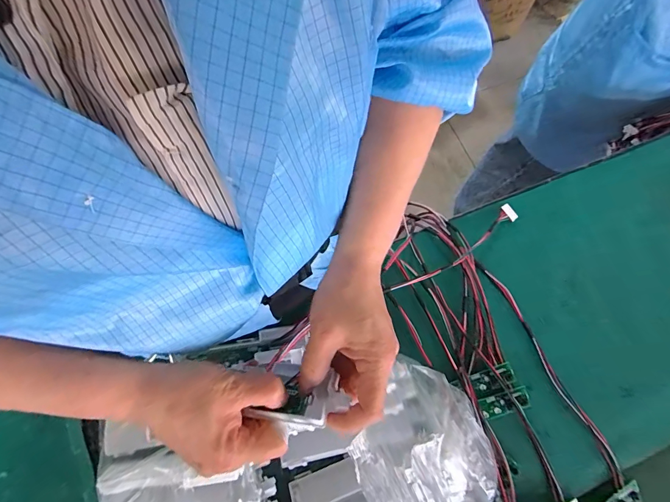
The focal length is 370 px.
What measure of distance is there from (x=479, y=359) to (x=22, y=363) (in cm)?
42.5

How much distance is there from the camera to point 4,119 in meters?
0.115

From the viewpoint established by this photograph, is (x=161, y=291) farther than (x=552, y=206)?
No

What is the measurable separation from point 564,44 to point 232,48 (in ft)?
2.568

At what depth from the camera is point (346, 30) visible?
162mm

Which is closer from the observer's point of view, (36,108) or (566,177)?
(36,108)

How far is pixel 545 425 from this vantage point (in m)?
0.422

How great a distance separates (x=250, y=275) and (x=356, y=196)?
9.8cm

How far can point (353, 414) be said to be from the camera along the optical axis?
0.262 meters

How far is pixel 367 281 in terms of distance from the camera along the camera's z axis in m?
0.271

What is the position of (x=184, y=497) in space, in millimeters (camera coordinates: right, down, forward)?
(-137, 225, 333)

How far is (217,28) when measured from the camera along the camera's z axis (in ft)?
0.381

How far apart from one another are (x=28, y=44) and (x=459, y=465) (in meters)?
0.412

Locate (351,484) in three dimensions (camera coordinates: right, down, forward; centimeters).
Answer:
(1.7, 24.7, 38.8)

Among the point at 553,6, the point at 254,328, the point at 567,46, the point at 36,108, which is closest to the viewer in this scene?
the point at 36,108

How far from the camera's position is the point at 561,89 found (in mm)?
686

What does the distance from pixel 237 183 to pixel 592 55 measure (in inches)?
28.60

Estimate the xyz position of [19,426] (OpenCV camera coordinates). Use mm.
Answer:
(-344, 191, 398)

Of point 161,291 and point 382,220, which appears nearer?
point 161,291

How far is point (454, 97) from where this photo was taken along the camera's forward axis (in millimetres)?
267

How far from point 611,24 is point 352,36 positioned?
63.9 cm

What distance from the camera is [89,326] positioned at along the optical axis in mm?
226

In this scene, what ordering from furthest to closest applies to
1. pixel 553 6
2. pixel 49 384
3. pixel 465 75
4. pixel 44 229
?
1. pixel 553 6
2. pixel 465 75
3. pixel 49 384
4. pixel 44 229
